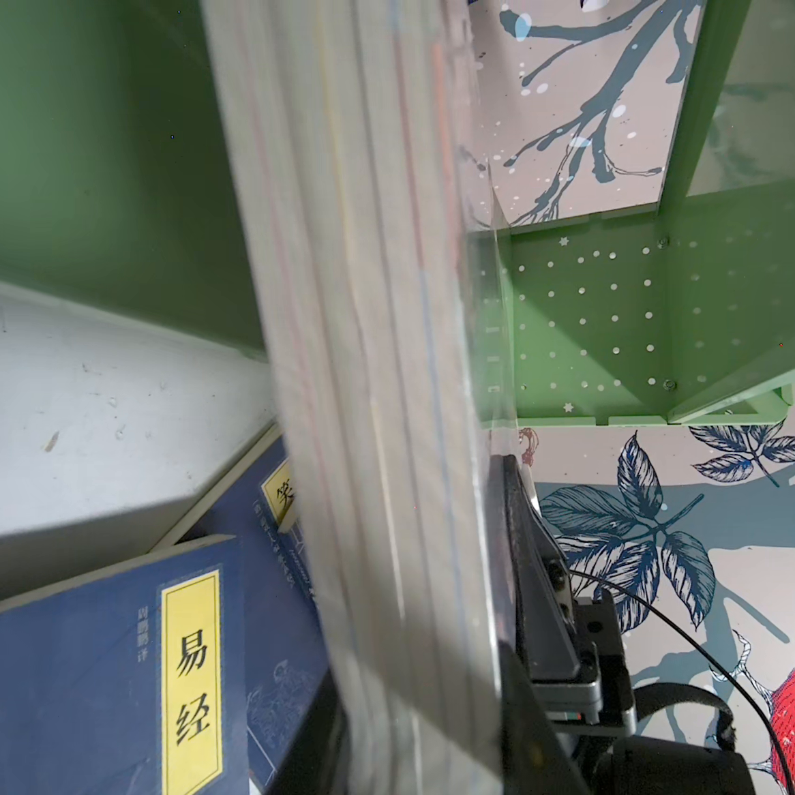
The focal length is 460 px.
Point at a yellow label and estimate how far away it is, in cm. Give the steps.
Location: (193, 601)
Endpoints: (161, 693), (221, 692)
Size in the image = sqrt((221 - 161)^2 + (693 - 692)^2) = 60 px
Actual size: about 2.9 cm
Depth = focal length * actual size / size in the image = 460 * 2.9 / 60 = 22.2 cm
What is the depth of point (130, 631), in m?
0.188
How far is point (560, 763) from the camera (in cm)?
6.5
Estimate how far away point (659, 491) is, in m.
0.740
